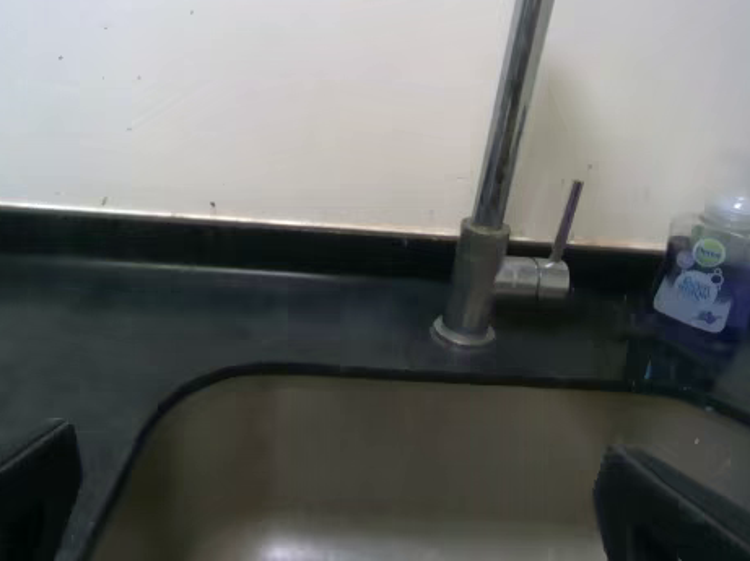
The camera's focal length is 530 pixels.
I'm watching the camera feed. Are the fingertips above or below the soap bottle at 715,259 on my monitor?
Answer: below
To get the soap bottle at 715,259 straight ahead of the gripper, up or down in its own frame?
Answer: down
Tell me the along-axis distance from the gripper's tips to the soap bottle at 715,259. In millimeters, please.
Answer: about 315 mm
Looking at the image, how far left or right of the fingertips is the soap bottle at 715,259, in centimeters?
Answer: right by 29.6 cm
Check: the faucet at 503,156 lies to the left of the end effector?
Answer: no
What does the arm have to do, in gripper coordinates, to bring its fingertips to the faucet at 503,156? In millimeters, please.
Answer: right by 107 mm / down by 26 mm / forward by 291 mm
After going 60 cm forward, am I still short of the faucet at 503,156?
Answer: no
